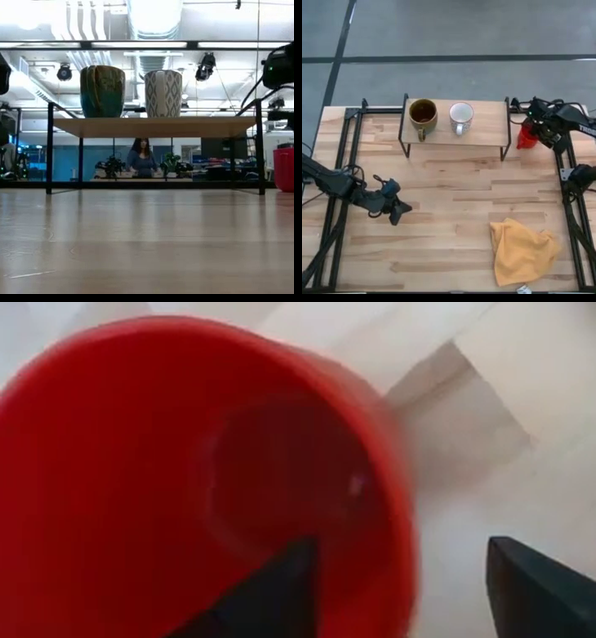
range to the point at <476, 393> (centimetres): 17.2
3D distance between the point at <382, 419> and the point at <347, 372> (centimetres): 1.9
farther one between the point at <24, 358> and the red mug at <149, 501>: point at <24, 358>
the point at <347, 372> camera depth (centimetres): 17.7
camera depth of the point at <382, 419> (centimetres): 18.1
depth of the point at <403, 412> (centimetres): 17.9
